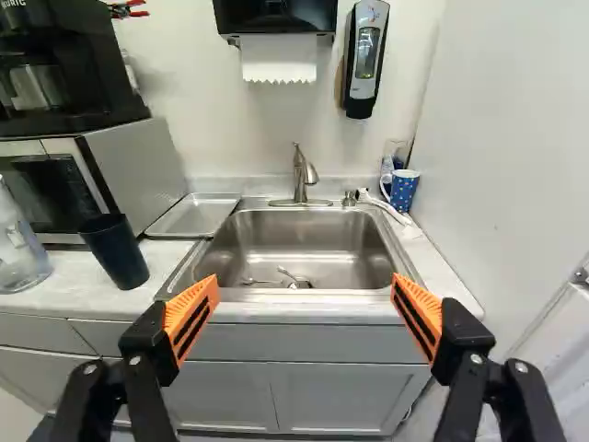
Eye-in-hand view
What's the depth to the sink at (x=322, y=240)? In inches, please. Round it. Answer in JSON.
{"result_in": 33}

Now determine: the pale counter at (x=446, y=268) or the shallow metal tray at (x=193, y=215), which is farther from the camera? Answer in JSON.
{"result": "shallow metal tray"}

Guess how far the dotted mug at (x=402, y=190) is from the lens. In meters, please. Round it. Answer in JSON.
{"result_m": 0.71}

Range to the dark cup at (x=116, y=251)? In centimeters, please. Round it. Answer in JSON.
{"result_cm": 44}

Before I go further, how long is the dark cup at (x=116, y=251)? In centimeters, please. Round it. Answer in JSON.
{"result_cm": 17}

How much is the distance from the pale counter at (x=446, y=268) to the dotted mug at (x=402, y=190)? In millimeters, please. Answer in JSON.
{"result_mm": 290}

